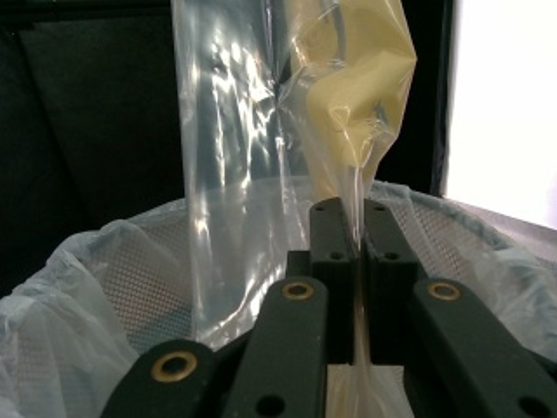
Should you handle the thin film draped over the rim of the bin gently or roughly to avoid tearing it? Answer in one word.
Gently
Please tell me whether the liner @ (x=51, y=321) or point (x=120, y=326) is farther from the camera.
point (x=120, y=326)
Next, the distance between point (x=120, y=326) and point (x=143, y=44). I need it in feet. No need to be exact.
3
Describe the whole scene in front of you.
My dark gripper is pinching a clear, shiny plastic package with something pale yellow inside. Below it is a round mesh bin lined with a thin, translucent bag. The background is mostly black, with a bright white area on the right.
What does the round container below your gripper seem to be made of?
Wire or metal mesh
